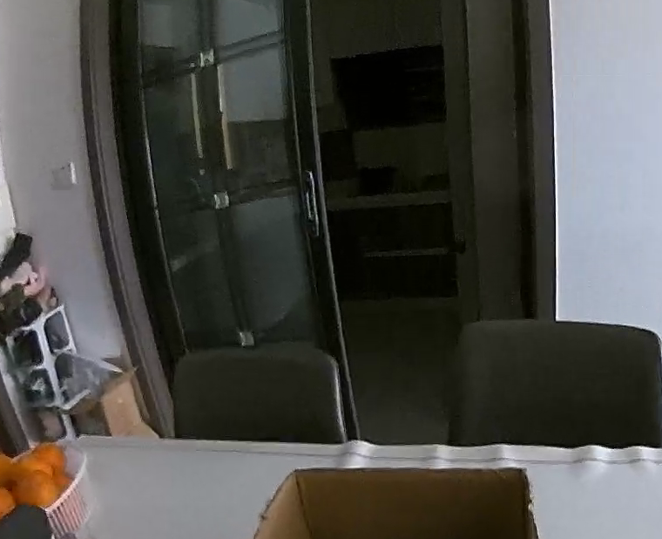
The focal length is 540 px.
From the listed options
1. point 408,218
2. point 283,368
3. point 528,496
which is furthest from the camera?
point 408,218

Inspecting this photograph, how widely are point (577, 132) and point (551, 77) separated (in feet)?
0.555

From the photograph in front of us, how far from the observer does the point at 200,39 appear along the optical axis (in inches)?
69.15

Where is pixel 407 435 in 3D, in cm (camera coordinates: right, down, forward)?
(30.5, 67.5, 210.2)

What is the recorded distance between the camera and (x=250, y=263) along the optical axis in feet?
6.295

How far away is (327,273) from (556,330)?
1.025 metres

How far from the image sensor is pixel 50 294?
2079mm

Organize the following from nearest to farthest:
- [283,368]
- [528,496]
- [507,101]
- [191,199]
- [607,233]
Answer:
[528,496], [283,368], [607,233], [507,101], [191,199]

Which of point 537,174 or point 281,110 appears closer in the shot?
point 537,174

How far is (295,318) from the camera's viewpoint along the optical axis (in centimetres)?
191.9

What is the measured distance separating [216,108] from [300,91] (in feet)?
1.048

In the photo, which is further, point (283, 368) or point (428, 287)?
point (428, 287)

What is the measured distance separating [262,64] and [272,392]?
1.205 metres

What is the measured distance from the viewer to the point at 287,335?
194.5 cm

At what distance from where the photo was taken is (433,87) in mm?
3247

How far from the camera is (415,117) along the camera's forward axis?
3.349 m

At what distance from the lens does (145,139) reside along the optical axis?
1903 mm

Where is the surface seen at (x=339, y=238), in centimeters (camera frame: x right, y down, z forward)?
(5.1, -21.2, 372.0)

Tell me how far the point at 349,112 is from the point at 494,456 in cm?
309.5

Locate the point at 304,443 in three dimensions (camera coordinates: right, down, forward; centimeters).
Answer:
(-5.1, 28.9, 88.2)

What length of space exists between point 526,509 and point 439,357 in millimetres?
2437

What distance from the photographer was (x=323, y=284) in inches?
71.67

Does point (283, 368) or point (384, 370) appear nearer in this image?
point (283, 368)
